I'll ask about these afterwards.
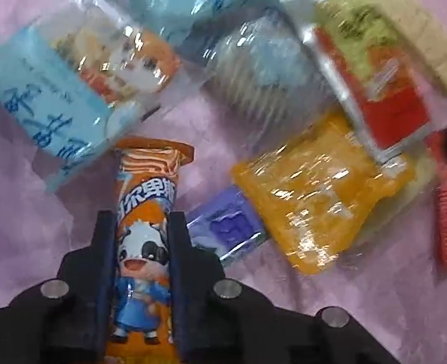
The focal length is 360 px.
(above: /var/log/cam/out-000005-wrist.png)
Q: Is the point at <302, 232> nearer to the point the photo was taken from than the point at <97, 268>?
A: Nope
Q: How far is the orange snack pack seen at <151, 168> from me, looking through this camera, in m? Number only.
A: 0.125
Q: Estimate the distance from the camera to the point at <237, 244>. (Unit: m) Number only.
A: 0.129
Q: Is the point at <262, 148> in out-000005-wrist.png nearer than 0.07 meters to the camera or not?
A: Nope
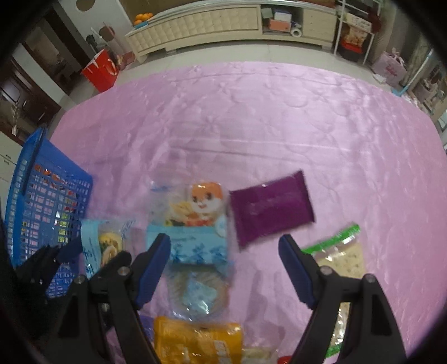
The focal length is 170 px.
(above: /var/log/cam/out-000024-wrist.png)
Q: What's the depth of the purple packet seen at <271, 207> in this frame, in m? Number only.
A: 0.157
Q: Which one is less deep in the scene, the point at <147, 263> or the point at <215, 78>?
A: point at <147, 263>
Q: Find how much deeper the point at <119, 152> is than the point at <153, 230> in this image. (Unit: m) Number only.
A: 0.083
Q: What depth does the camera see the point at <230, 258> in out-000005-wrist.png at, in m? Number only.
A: 0.128
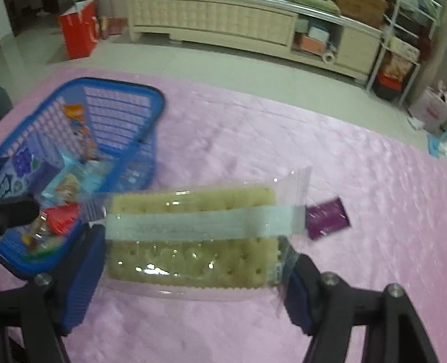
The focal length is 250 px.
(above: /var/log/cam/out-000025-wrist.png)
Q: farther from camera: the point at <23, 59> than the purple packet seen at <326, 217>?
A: Yep
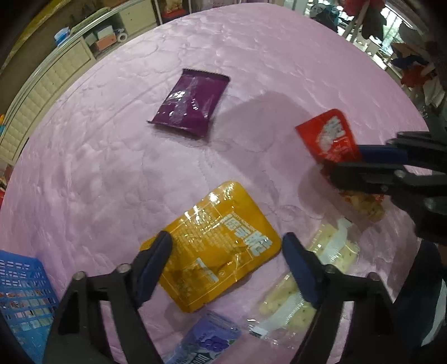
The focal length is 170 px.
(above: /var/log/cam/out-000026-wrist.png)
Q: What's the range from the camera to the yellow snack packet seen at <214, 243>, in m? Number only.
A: 0.111
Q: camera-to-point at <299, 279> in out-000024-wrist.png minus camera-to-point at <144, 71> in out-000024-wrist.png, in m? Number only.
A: -1.002
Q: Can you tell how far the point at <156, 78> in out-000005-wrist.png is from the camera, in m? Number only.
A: 0.124
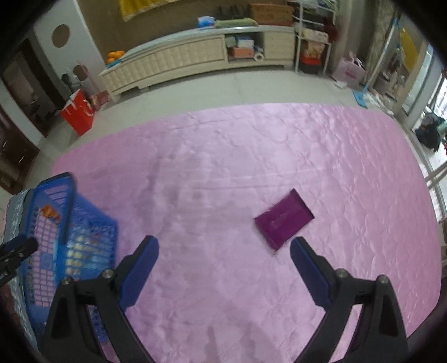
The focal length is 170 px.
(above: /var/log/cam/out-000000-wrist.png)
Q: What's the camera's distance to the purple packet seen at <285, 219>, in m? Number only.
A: 0.218
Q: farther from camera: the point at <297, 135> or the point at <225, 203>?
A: point at <297, 135>
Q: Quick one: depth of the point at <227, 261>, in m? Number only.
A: 0.210
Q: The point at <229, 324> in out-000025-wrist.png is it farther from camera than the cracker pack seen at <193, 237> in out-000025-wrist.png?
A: Yep
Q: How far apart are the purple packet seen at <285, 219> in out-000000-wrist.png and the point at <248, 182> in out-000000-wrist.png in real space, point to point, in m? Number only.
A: 0.077
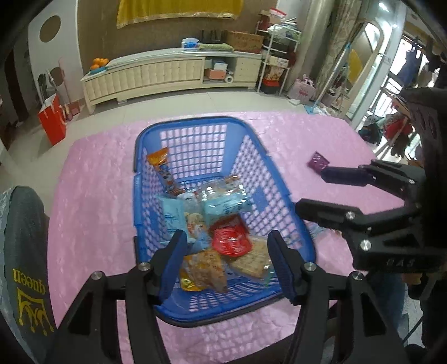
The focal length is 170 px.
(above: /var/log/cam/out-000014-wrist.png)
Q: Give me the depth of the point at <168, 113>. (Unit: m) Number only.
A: 1.195
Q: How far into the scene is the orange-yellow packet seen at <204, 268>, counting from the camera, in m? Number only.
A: 0.204
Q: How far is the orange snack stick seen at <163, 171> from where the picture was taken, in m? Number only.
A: 0.257
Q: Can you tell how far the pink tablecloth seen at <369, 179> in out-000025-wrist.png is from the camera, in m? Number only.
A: 0.409
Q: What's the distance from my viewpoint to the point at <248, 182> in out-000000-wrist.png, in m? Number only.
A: 0.255
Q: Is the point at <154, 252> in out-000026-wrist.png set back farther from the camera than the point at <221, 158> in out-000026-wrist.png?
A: Nope
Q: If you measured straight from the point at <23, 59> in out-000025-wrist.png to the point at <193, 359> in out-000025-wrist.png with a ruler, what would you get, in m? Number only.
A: 2.369
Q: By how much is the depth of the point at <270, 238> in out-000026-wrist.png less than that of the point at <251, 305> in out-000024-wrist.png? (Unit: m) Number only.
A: 0.026
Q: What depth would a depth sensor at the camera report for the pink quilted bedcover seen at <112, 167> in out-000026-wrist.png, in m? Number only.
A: 0.125
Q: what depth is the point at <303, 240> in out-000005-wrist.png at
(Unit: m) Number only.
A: 0.132
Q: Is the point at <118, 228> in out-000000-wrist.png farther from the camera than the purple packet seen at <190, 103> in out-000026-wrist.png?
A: Yep
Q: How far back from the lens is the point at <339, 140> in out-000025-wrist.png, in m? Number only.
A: 0.457
